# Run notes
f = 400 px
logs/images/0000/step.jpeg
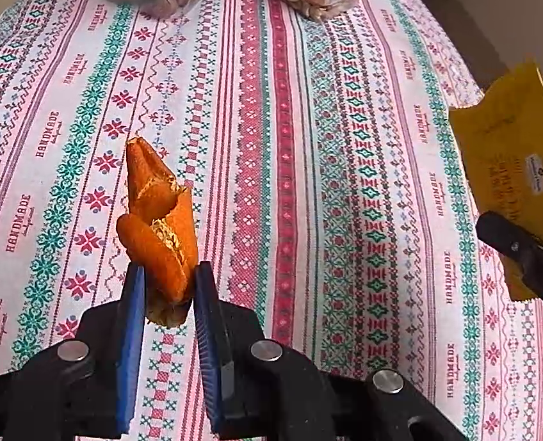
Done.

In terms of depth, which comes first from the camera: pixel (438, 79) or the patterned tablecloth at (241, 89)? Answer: patterned tablecloth at (241, 89)
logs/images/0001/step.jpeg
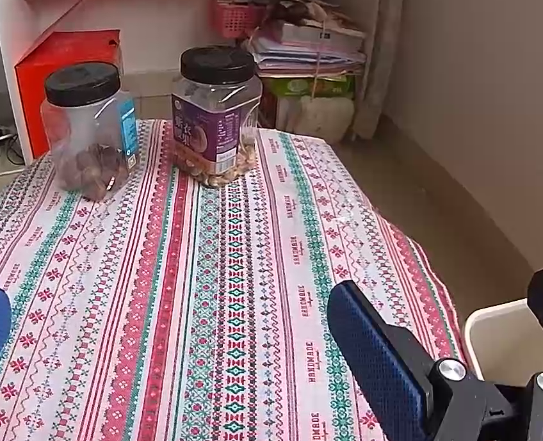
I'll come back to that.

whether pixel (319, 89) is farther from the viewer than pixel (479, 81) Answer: Yes.
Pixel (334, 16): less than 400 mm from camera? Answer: No.
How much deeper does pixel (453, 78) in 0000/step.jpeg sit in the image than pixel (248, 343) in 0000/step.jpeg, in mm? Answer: 301
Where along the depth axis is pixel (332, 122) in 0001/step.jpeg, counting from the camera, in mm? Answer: 1108
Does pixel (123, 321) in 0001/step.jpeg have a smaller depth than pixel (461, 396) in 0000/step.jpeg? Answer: No.
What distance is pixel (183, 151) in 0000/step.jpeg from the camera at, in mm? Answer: 266
